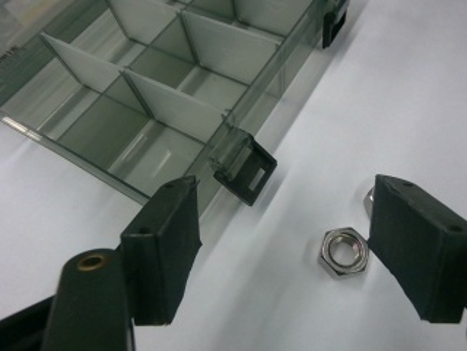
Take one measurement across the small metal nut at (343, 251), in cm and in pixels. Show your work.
Actual size ≈ 2.2 cm
Opposite edges: (343, 228), (343, 277)
Size in the image = 277 − 228 = 49 px
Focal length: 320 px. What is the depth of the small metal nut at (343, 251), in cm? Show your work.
Depth = focal length × actual size / size in the image = 320 × 2.2 / 49 = 14.4 cm
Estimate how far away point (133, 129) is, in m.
0.184
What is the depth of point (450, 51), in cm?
20.3
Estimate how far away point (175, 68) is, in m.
0.192
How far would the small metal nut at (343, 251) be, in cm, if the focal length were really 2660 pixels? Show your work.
Depth = focal length × actual size / size in the image = 2660 × 2.2 / 49 = 119.4 cm
